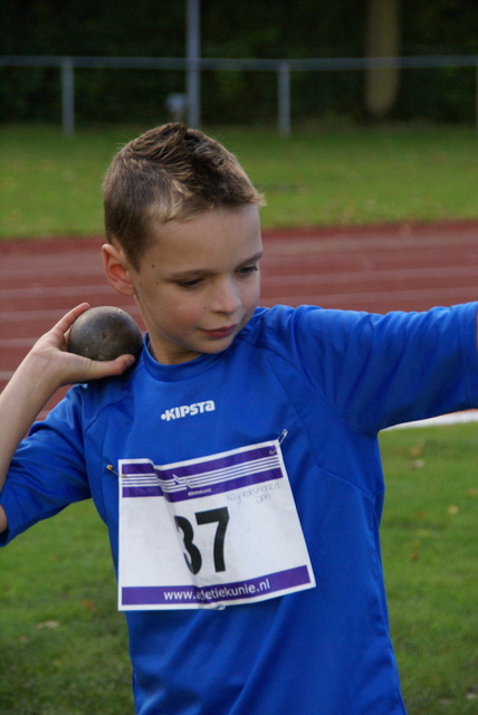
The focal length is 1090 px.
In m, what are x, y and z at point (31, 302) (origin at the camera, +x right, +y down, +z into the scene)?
(-2.13, -0.57, 11.18)

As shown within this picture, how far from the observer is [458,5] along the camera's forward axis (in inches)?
1220

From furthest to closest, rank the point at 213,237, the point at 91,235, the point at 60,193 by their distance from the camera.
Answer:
the point at 60,193
the point at 91,235
the point at 213,237

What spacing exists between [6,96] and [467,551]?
2588 cm

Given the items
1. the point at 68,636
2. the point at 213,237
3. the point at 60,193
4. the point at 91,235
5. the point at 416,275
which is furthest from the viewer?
the point at 60,193

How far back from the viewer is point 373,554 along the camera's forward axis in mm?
2088

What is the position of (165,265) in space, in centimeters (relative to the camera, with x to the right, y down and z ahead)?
(-14, -17, 204)

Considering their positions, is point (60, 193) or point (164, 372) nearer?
point (164, 372)

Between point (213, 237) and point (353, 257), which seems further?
point (353, 257)

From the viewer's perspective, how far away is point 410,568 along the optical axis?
483 cm

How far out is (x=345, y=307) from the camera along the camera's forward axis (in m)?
10.8

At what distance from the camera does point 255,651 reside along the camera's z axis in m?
2.05

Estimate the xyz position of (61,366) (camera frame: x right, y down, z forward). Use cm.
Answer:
(-38, 2, 231)

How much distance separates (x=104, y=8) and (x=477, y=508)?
27.4 m

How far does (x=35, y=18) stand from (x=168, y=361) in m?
30.1

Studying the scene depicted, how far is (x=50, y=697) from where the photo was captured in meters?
3.88

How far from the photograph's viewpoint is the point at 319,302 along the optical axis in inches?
440

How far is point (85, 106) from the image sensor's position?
28.5m

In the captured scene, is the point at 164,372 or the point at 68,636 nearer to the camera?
the point at 164,372

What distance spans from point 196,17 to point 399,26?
7.44 m

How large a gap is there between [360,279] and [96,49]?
20399 mm

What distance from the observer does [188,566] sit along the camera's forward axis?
2129 millimetres

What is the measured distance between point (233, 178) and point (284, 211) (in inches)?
589
